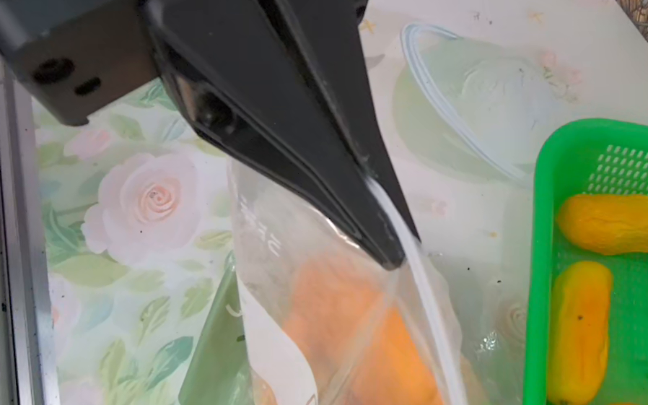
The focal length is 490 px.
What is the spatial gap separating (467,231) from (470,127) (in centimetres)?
12.2

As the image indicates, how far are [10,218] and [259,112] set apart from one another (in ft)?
1.60

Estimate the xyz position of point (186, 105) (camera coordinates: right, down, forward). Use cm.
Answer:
(-3.8, -2.6, 15.8)

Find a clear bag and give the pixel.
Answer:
[288,250]

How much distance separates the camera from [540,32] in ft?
1.90

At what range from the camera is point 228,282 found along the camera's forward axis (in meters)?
0.46

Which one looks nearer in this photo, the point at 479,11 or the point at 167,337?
the point at 167,337

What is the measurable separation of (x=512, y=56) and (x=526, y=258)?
0.25 meters

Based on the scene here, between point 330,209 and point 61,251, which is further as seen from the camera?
point 61,251

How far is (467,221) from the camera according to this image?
1.546ft

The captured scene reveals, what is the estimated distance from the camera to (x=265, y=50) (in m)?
0.12

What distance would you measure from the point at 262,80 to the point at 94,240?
1.424 ft

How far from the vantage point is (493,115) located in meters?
0.53

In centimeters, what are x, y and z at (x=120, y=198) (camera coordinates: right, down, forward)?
(-18.4, -0.2, 52.6)

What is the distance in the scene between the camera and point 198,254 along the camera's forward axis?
48.8 centimetres

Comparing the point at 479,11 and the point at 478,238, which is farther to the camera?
the point at 479,11

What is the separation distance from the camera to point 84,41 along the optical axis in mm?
122

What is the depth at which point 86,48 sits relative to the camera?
0.12 meters
